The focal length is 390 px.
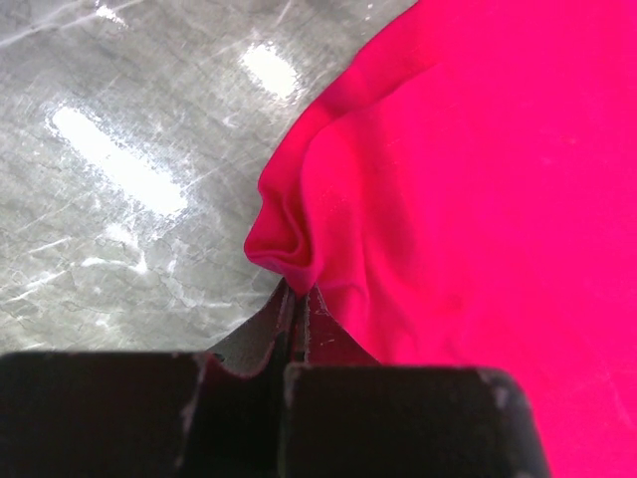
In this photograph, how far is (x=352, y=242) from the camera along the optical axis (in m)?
0.167

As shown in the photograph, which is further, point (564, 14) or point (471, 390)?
point (564, 14)

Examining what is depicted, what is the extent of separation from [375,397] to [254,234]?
13.3 cm

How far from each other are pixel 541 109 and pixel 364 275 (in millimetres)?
108

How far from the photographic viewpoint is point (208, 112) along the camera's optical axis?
14.8 cm

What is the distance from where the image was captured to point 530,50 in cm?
16.3

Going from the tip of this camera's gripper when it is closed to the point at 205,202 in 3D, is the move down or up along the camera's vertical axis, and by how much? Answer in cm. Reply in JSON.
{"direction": "up", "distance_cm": 3.3}

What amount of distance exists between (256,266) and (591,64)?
0.171 metres

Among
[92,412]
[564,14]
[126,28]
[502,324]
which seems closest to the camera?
[92,412]

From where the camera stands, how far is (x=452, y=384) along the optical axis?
0.032 m

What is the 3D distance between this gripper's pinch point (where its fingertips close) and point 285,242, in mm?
22

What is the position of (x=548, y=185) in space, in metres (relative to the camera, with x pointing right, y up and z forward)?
(0.109, 0.026, 0.181)

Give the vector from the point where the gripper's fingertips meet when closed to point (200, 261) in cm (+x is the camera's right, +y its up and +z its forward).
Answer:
(-4.3, 0.9, 1.4)

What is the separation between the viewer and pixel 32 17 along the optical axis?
5.12 inches

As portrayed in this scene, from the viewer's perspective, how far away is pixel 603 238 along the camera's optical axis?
0.194m

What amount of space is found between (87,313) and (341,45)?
14.9 cm

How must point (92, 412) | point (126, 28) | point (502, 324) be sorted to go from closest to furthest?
point (92, 412) < point (126, 28) < point (502, 324)

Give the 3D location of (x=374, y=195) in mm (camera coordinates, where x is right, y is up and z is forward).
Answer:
(24, 19, 165)

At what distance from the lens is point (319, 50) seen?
0.149 m

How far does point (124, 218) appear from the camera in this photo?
15.3 centimetres

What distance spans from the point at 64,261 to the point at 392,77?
0.493ft

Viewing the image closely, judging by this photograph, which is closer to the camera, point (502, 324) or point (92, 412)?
point (92, 412)

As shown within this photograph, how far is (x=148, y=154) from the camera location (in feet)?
0.486

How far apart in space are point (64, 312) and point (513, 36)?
0.714ft

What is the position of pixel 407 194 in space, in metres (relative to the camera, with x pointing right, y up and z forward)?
(0.038, 0.020, 0.165)

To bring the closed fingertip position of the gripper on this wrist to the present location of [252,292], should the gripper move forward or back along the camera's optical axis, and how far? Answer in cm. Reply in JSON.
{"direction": "forward", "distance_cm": 2.1}
